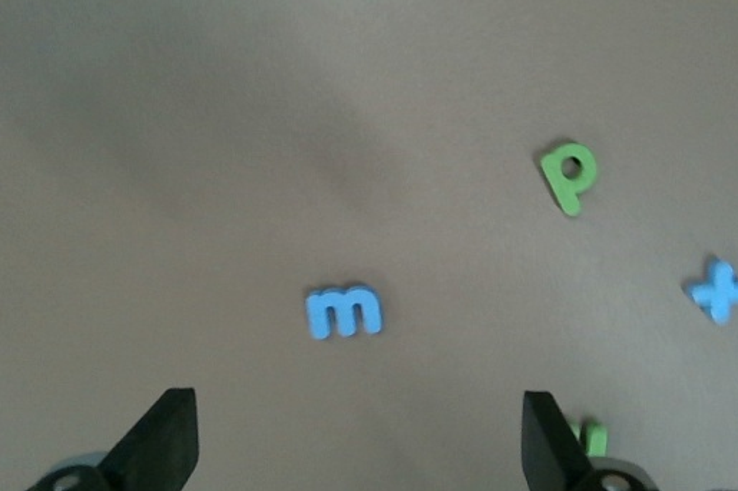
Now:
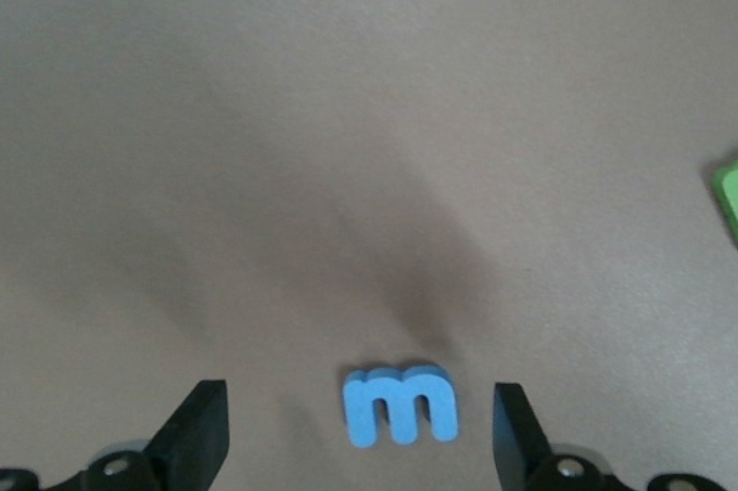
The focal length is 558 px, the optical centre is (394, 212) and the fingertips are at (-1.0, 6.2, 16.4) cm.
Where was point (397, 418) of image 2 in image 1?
[342, 319]
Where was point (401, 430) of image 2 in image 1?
[345, 327]
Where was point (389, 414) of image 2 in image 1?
[337, 317]
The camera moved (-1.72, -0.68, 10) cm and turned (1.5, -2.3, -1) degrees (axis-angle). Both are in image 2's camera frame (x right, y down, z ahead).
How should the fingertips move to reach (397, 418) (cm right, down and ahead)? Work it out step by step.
Same point in image 1: (342, 319)
Lens distortion: small
Without the rotation = (342, 319) rotated by (-1.5, 2.3, 1) degrees = (362, 333)
Disparity in y = 333 - 418 = -85 px
Pixels from centre = 333 - 212 = 121 px
Depth = (focal length * move down - pixels from centre * move ahead) / disparity = (558 * (-0.68) - 121 * 10) / (-85) = (-379.44 - 1210) / (-85) = -1589.44 / (-85) = 18.7 cm
Right of the camera = (x - centre x) * depth / focal length = (397 - 394) * 18.7 / 558 = 0.1 cm
Down from the camera = (y - centre y) * depth / focal length = (418 - 212) * 18.7 / 558 = 6.9 cm
Offset = (right, down, depth) - fingertips = (0.1, 6.9, 18.7) - (-1.0, 6.2, 16.4) = (1.1, 0.7, 2.3) cm
If I closed now, would that point be between the fingertips? no
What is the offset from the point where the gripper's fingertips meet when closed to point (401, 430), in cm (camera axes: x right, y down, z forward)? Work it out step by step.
Same point in image 1: (345, 327)
Lens distortion: small
Without the rotation = (345, 327) rotated by (-1.5, 2.3, 1) degrees = (365, 341)
Disparity in y = 341 - 430 = -89 px
Pixels from centre = 341 - 212 = 129 px
Depth = (focal length * move down - pixels from centre * move ahead) / disparity = (558 * (-0.68) - 129 * 10) / (-89) = (-379.44 - 1290) / (-89) = -1669.44 / (-89) = 18.8 cm
Right of the camera = (x - centre x) * depth / focal length = (401 - 394) * 18.8 / 558 = 0.2 cm
Down from the camera = (y - centre y) * depth / focal length = (430 - 212) * 18.8 / 558 = 7.3 cm
Offset = (right, down, depth) - fingertips = (0.2, 7.3, 18.8) - (-1.0, 6.2, 16.4) = (1.2, 1.1, 2.4) cm
If I closed now, would that point be between the fingertips? no
